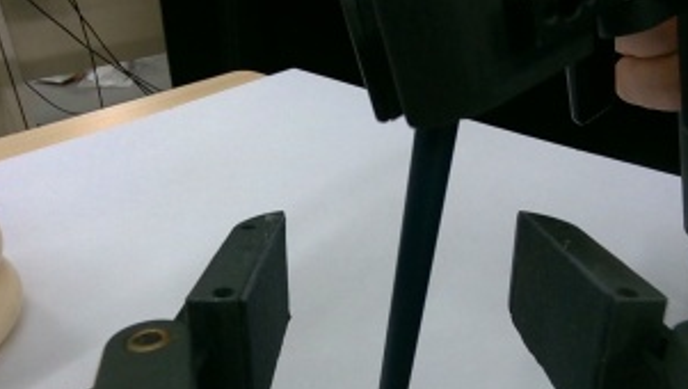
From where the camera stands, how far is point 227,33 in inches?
55.25

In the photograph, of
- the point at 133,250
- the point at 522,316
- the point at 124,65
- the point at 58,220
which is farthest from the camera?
the point at 124,65

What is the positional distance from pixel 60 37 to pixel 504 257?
1593mm

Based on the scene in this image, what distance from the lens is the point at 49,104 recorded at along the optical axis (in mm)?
2033

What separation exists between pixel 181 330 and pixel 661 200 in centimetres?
45.1

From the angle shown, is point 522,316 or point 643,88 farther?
point 643,88

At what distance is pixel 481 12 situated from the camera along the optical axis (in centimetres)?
7.4

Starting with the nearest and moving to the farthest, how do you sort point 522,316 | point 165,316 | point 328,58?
point 522,316, point 165,316, point 328,58

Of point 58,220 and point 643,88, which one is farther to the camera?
point 58,220

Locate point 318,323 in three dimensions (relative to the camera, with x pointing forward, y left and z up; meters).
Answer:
(0.278, 0.014, -0.073)

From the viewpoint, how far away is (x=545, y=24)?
0.260 ft

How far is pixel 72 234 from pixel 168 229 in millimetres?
62

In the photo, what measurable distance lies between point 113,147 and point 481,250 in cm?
33.2

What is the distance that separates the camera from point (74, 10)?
1.501 metres

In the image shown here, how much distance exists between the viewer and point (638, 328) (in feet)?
0.230

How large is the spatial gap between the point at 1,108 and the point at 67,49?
0.865 ft

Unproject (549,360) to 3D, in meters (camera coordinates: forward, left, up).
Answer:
(0.088, -0.038, -0.030)

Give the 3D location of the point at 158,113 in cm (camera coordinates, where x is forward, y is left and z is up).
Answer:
(52.4, 19.1, 8.4)

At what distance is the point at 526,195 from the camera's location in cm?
41.3

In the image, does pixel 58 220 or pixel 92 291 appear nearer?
pixel 92 291

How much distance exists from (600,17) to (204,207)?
0.326 meters

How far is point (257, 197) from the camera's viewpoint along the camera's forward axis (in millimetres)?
392

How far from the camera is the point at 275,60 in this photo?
141.7cm
